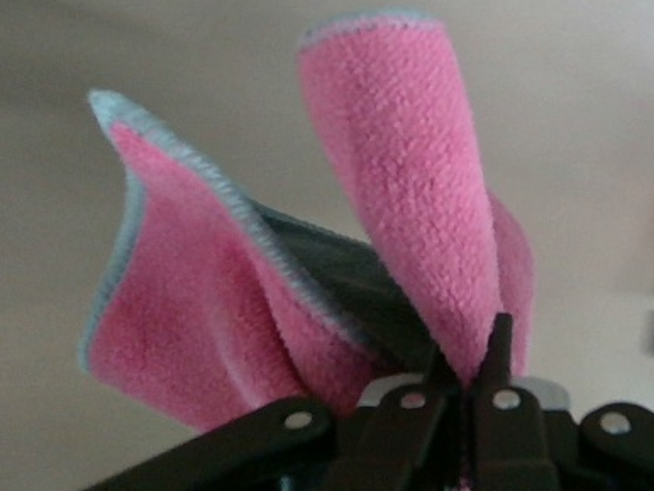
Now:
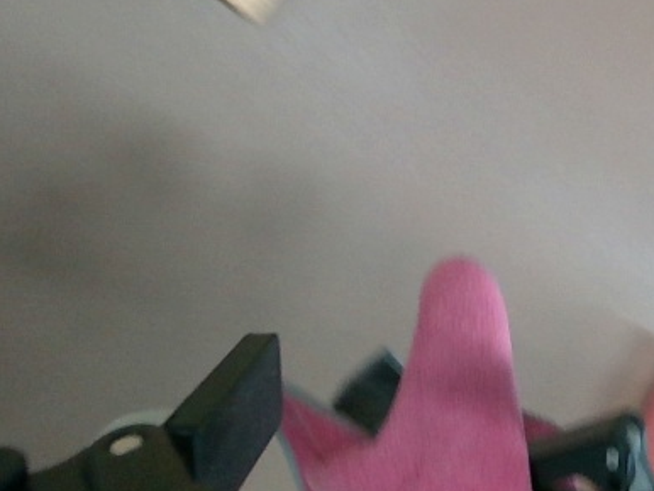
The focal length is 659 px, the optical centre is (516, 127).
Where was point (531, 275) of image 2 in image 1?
[609, 12]
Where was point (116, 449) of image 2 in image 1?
on the gripper
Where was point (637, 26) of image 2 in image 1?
out of view
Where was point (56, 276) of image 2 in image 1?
[97, 7]
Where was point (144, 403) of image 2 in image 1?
[222, 144]
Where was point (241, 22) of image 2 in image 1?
out of view
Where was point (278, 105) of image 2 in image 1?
out of view
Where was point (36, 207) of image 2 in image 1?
out of view
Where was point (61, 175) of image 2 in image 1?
out of view
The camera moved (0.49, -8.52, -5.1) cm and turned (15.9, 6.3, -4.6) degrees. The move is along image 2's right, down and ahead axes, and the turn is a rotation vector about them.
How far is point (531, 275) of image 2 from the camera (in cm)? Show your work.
Match in image 1: (609, 12)
Lens distortion: small
With the camera's turn undone = (609, 12) rotated by (-15.9, -6.3, 4.6) degrees = (537, 201)
Parallax in y = 201 − 275 = -74 px
Pixels from centre = 201 − 127 = 74 px
Depth = (focal length × move down − pixels from centre × move ahead) ÷ parallax = (659 × (-8.52) − 74 × (-5.1)) ÷ (-74) = (-5614.68 − (-377.4)) ÷ (-74) = -5237.28 ÷ (-74) = 70.8 cm
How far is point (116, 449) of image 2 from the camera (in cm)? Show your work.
Match in image 1: it moves with the camera, so can't triangulate
Depth by eye ≈ 10.2 cm
